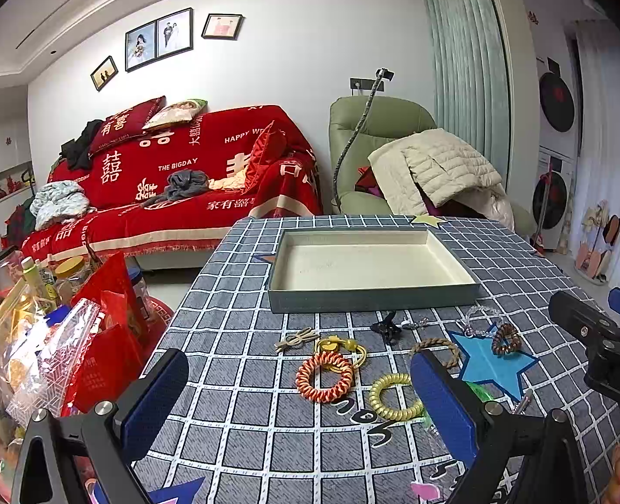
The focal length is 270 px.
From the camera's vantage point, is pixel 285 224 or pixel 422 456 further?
pixel 285 224

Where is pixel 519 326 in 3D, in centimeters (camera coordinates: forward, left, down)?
(27.6, -29.3, 9.4)

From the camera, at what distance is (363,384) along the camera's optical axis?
0.23 meters

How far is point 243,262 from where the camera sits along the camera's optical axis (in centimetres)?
46.5

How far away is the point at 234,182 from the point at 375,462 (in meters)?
1.56

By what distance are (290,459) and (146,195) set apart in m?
1.92

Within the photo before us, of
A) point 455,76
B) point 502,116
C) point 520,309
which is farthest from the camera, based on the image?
point 455,76

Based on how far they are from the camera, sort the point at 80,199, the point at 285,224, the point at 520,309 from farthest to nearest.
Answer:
1. the point at 80,199
2. the point at 285,224
3. the point at 520,309

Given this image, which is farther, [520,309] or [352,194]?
[352,194]

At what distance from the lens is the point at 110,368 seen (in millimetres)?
293

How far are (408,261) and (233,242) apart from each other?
0.35m

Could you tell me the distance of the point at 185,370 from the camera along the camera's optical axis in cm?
9.4

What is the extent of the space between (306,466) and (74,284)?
76.6cm

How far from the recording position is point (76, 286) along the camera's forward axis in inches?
21.18

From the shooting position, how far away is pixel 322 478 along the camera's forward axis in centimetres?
14.7

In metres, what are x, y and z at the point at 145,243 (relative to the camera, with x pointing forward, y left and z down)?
(1.208, 0.852, -0.061)

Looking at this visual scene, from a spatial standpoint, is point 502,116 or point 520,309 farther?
point 502,116

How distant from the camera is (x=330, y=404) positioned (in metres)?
0.21

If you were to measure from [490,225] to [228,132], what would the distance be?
1.61m

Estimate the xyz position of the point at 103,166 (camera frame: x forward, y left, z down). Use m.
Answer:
(1.607, 1.637, -0.735)

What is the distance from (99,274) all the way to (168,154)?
150.4cm

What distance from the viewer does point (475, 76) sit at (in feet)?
3.62

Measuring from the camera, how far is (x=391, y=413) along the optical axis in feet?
0.63
